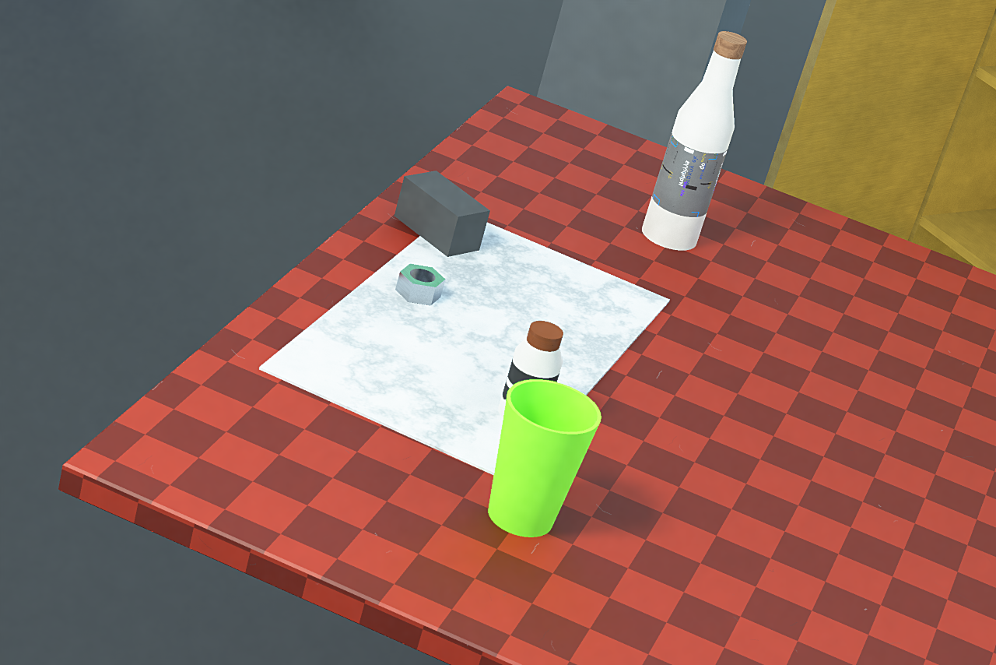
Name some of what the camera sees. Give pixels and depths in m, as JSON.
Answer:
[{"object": "block", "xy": [442, 213], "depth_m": 2.215}, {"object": "nut", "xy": [420, 284], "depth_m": 2.116}]

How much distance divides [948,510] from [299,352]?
1.973 ft

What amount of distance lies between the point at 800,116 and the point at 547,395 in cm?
99.9

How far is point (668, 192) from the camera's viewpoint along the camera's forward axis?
92.12 inches

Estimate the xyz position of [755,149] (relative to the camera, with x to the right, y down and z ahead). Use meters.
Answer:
(0.488, -0.346, 4.290)

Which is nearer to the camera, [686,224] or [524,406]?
[524,406]

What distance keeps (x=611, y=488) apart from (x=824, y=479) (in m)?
0.221

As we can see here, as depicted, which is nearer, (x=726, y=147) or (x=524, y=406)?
(x=524, y=406)

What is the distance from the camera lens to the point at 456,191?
2.246 metres

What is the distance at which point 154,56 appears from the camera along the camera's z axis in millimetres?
3990

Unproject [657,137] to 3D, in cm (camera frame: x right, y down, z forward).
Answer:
(26.4, -32.2, 373.7)

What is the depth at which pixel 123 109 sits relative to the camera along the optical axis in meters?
3.780

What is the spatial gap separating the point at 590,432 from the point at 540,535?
0.353ft

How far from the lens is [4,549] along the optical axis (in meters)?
2.693

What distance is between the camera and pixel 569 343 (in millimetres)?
2131

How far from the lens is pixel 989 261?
2971 mm

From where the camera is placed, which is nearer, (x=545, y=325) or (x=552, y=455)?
(x=552, y=455)

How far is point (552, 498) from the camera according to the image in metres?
1.822
